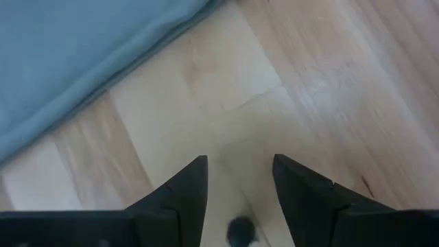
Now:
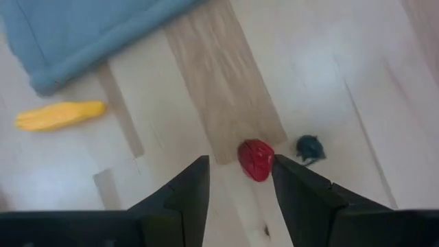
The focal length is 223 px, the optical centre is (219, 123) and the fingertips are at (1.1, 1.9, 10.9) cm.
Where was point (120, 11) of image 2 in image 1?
out of view
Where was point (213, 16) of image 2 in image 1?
[99, 120]
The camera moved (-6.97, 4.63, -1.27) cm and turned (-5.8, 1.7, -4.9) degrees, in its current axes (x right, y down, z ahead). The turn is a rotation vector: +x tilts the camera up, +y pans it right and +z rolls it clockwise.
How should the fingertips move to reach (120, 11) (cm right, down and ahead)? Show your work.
In image 1: out of view, so can't triangulate
Depth by eye ≈ 13.7 cm
Right of the camera ≈ -6.2 cm
Down from the camera ≈ -7.0 cm
Offset = (right, down, depth) - fingertips = (-6.2, -7.0, 13.7) - (1.1, 1.9, 10.9) = (-7.3, -8.9, 2.8) cm
If I closed now, would that point be between the fingertips? no
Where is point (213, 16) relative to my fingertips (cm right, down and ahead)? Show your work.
In image 1: (99, 120)
Lens distortion: small
Without the rotation = (99, 120) rotated by (5.8, -1.7, 4.9) degrees = (91, 86)
Disparity in x = 91 - 213 = -122 px
Pixels from centre = 91 - 219 = -128 px
Depth = (focal length × move right - pixels from centre × move ahead) / disparity = (223 × (-6.97) - (-128) × (-1.27)) / (-122) = (-1554.31 - 162.56) / (-122) = -1716.87 / (-122) = 14.1 cm
Right of the camera = (x - centre x) × depth / focal length = (213 - 219) × 14.1 / 223 = -0.4 cm
Down from the camera = (y - centre y) × depth / focal length = (16 - 123) × 14.1 / 223 = -6.8 cm
Offset = (right, down, depth) - fingertips = (-0.4, -6.8, 14.1) - (1.1, 1.9, 10.9) = (-1.5, -8.7, 3.2) cm
If I closed now, would that point be between the fingertips? no
